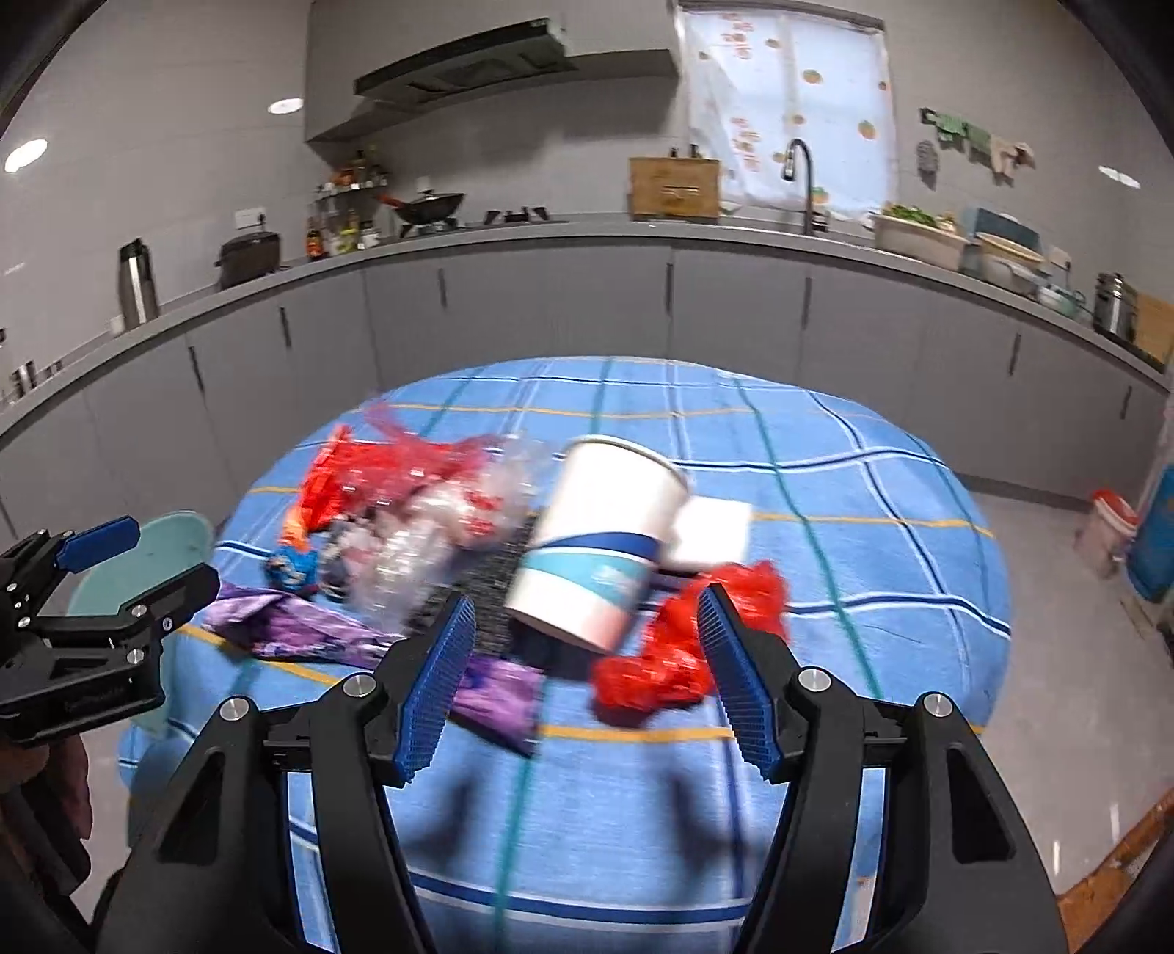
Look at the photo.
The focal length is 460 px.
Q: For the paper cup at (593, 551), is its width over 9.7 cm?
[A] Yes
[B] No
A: B
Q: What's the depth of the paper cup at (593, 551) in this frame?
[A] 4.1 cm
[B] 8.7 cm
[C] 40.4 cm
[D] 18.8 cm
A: D
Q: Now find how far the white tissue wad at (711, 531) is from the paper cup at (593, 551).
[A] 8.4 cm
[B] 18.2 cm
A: A
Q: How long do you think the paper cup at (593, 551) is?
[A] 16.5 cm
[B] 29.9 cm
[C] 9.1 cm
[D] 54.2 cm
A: C
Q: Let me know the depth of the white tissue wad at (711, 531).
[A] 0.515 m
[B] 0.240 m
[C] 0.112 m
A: B
